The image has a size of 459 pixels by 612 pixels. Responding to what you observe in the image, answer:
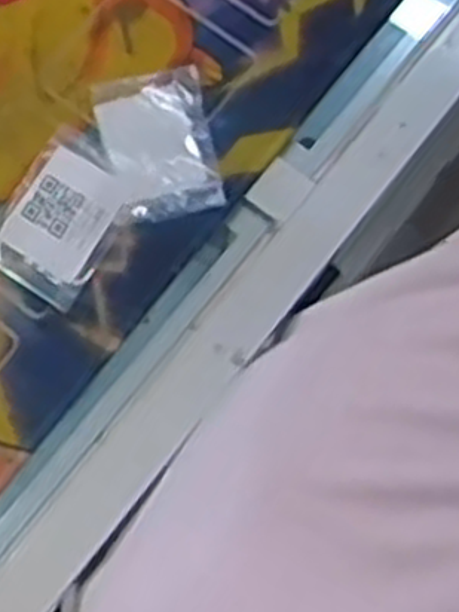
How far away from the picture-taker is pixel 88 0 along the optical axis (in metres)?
0.501

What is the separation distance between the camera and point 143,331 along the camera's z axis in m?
0.470

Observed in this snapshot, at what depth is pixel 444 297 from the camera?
12.26 inches

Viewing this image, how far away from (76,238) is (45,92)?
0.241ft

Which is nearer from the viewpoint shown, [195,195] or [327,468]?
[327,468]

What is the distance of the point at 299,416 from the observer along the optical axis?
0.344 m

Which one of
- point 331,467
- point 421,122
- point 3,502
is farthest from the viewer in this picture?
point 421,122

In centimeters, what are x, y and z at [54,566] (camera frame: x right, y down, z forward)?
(-7.1, 10.3, 45.6)

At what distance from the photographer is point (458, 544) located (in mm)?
253

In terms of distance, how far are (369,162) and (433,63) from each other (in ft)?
0.194

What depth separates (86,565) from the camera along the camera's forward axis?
461 millimetres

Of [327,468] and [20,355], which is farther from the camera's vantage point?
[20,355]

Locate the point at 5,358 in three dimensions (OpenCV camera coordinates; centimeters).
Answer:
(-9.4, 2.2, 46.3)

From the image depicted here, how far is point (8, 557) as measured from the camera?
451 millimetres

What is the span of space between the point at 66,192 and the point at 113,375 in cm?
8.2

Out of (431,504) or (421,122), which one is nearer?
(431,504)

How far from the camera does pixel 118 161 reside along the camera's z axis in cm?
47.8

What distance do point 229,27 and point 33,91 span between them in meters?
0.097

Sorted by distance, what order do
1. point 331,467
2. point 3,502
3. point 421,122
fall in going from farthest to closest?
point 421,122 → point 3,502 → point 331,467

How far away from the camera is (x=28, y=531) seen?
0.453 m

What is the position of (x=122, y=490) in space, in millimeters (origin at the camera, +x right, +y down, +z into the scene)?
(-44, 74, 461)

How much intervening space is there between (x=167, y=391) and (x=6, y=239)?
0.095 meters

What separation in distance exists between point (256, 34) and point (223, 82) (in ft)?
0.100
